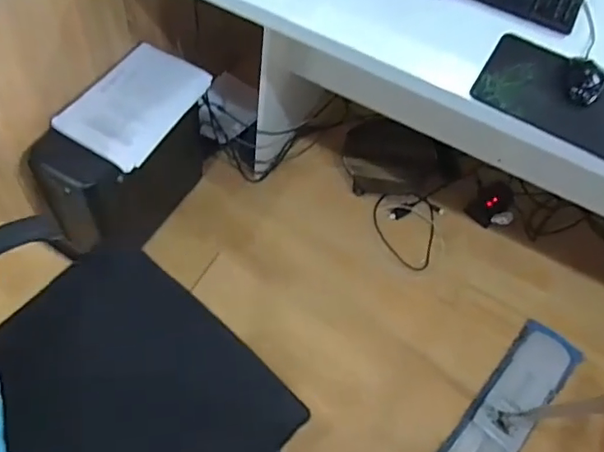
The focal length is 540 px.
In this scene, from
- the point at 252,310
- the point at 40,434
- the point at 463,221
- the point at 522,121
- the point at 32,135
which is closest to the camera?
the point at 40,434

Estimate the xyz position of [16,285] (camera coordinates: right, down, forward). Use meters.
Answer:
(-0.638, 0.133, 1.184)

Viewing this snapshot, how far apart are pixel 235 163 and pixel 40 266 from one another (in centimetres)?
62.3

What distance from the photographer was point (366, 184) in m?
1.60

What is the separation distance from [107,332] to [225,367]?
19.3 cm

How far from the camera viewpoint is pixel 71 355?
82.5 cm

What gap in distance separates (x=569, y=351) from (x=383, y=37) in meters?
0.97

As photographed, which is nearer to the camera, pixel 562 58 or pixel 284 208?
pixel 562 58

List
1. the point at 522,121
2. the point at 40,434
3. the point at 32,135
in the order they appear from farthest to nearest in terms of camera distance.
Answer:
the point at 32,135, the point at 522,121, the point at 40,434

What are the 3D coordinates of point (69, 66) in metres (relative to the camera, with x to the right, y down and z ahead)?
(-0.497, -0.340, 1.115)

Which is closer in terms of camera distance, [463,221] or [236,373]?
[236,373]

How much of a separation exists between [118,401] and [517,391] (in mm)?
954

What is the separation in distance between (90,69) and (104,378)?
704mm

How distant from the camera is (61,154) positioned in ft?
3.65

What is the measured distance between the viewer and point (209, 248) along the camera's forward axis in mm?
1410

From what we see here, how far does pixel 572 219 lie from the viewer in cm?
162.5

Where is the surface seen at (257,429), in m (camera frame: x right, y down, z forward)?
(-0.070, 0.313, 0.844)

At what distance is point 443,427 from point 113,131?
3.307ft

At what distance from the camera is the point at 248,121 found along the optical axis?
1.67 m

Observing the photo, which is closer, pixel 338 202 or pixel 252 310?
pixel 252 310

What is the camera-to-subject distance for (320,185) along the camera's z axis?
1.61 m

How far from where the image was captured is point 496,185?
1.60 meters

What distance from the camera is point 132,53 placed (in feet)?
4.07
